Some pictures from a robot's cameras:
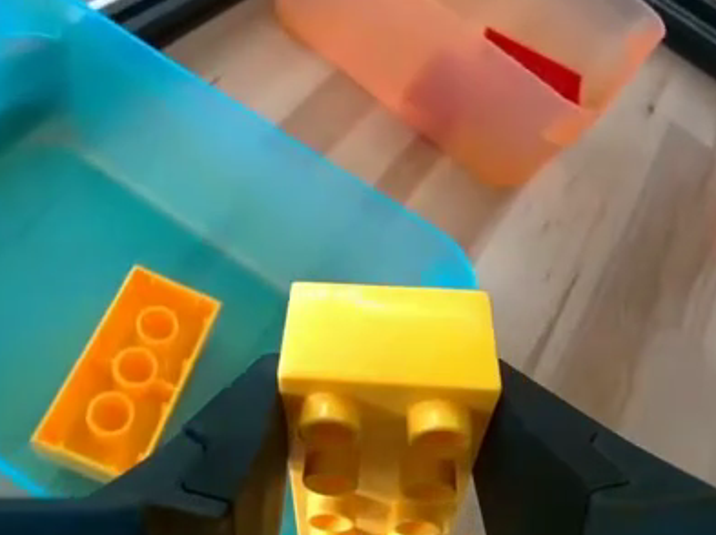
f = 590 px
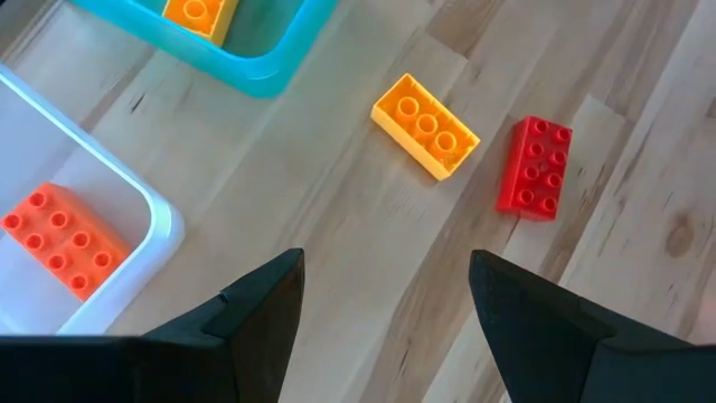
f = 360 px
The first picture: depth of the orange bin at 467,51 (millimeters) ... 262
